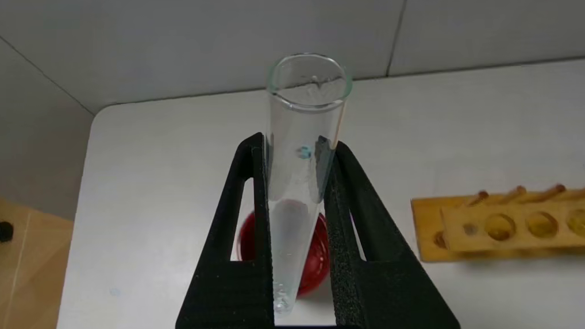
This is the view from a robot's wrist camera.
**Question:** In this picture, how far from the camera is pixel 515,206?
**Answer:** Approx. 31.5 cm.

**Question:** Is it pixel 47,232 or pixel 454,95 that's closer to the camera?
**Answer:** Pixel 454,95.

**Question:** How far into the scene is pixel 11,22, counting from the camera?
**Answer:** Approx. 33.6 cm.

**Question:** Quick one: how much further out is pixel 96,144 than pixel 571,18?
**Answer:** Approx. 7.6 cm.

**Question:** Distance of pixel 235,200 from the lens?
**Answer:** Approx. 10.4 cm.

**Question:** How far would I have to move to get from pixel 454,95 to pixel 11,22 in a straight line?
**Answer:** Approx. 48.4 cm.

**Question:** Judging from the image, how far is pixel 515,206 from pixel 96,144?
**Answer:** Approx. 47.1 cm.

